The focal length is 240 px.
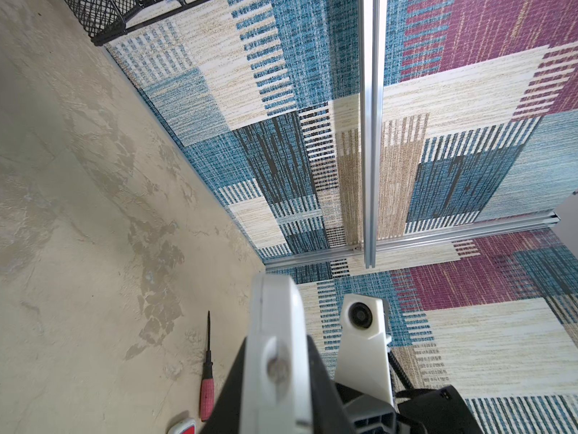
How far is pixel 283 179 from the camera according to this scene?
63.1cm

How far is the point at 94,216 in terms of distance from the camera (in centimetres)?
28.0

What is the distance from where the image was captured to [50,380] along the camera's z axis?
214 millimetres

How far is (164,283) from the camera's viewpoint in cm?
38.0

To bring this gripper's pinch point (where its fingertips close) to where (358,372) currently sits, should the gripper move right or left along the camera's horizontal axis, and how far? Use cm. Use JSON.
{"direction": "right", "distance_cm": 6.8}

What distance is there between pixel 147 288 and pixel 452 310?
81.6 centimetres

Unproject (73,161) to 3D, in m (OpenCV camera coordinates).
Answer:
(-0.248, -0.059, 0.264)

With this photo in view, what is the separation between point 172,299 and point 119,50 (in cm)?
38.0

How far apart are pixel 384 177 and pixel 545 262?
0.567 m

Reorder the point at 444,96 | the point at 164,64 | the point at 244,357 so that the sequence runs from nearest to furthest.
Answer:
the point at 244,357 < the point at 164,64 < the point at 444,96

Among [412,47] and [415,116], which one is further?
[415,116]

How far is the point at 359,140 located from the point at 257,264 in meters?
0.501

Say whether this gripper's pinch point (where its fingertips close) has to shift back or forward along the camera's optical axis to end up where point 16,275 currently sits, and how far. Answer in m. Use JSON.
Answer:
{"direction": "forward", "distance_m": 0.105}

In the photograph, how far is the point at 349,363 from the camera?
0.752 ft

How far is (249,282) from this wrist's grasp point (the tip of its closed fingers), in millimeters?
659

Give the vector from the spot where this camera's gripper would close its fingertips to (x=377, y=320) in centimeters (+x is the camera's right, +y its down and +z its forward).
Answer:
(8.2, 3.5, 12.0)

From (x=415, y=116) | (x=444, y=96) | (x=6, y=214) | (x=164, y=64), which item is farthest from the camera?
(x=415, y=116)

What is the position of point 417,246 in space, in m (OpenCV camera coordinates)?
(0.445, 0.095, 0.873)

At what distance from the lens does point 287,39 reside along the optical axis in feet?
1.258

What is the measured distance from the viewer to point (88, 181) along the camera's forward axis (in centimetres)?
27.9

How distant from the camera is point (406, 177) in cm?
64.0

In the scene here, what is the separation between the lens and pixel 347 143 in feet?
1.805

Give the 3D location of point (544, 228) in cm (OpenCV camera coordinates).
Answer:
(80.3, 3.1, 80.5)

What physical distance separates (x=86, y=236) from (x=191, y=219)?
216 millimetres

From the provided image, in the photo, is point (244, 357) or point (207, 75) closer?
point (244, 357)

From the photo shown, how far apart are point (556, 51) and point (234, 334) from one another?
785 mm

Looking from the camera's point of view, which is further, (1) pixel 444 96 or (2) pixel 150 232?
(1) pixel 444 96
